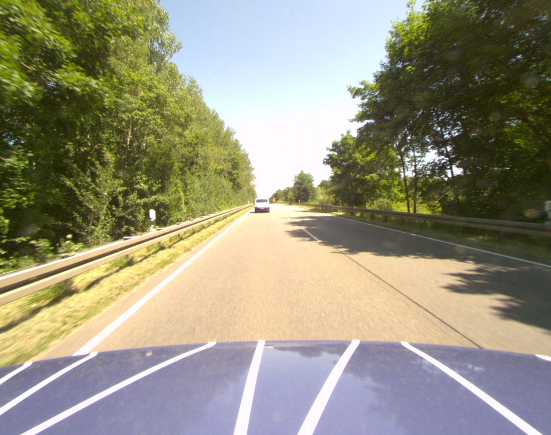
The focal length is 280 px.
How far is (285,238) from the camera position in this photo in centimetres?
1170

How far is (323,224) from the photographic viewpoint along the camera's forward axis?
1704cm

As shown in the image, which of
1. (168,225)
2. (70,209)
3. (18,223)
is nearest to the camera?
(18,223)

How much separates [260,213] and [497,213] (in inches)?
862

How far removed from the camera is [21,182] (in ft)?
22.6

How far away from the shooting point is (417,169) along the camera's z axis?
20.7 m

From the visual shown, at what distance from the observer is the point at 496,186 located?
11.9 meters

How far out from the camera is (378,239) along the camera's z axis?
10757mm

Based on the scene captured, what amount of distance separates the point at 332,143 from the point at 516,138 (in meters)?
20.1

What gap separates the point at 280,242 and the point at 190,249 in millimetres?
3340

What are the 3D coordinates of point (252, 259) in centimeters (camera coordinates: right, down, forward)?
(-64, 115, 775)

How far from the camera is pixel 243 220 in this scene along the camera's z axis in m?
22.5

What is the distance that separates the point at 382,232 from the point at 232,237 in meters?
6.74

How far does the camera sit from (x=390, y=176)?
23.1 metres

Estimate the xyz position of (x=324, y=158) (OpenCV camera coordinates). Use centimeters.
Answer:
(580, -711, 3367)

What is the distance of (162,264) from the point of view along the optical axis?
7040mm

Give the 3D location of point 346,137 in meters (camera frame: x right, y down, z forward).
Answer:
(7.81, -8.82, 30.78)

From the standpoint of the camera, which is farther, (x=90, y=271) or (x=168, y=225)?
(x=168, y=225)

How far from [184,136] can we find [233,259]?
1080 centimetres

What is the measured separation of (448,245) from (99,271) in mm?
9857

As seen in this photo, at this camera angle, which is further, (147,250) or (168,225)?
(168,225)

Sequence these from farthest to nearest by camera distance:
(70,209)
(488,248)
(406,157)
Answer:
(406,157)
(70,209)
(488,248)

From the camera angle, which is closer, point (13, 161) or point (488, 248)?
point (13, 161)
